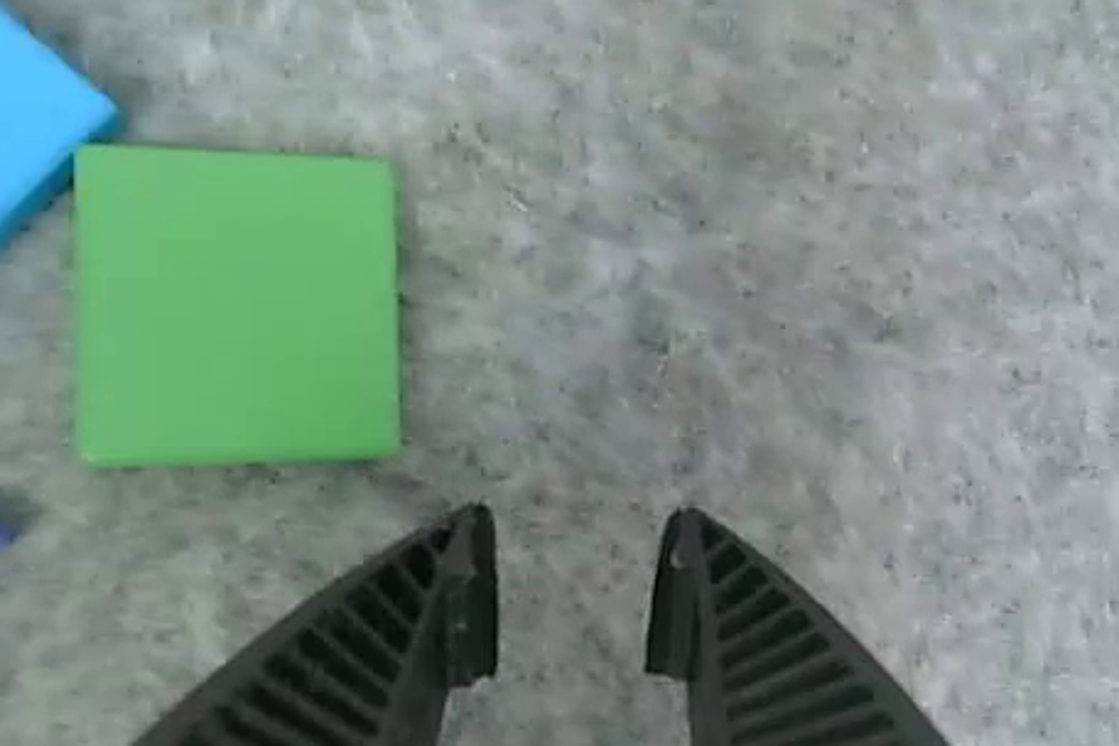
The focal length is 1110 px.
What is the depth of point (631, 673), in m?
0.14
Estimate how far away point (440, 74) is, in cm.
14.7
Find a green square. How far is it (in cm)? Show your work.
Location: (234, 276)
Edge pixels: (77, 305), (396, 305)
Size in pixels = 396 - 77 = 319 px
True size ≈ 3.5 cm
Depth = focal length * true size / size in pixels = 1110 * 3.5 / 319 = 12.2 cm
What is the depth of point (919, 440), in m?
0.16
